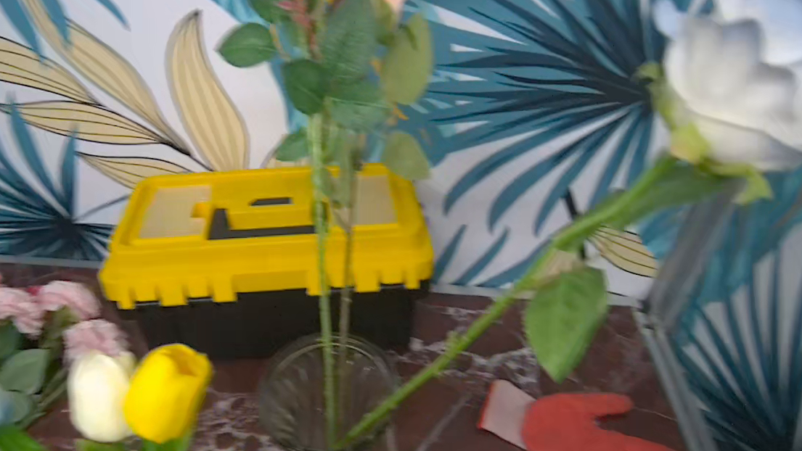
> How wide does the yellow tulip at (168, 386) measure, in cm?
3.4 cm
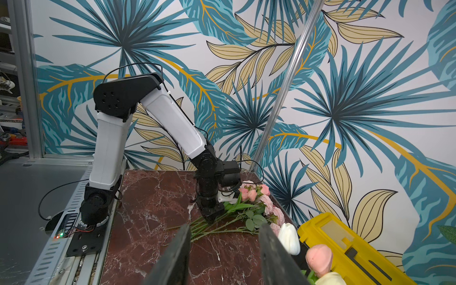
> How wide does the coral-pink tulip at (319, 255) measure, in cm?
4.0 cm
